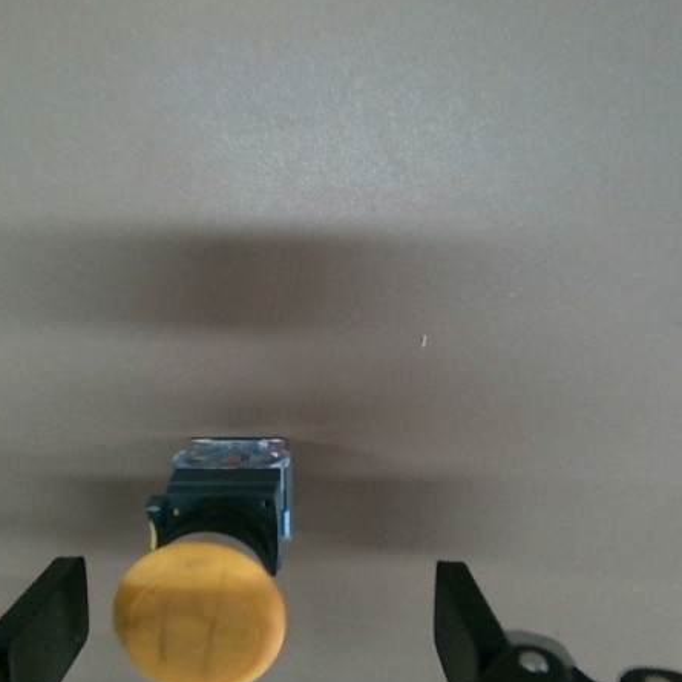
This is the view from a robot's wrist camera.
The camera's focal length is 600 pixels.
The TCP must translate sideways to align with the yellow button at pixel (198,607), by 0.5 inches to the left.
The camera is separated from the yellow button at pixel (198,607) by 4.9 inches.
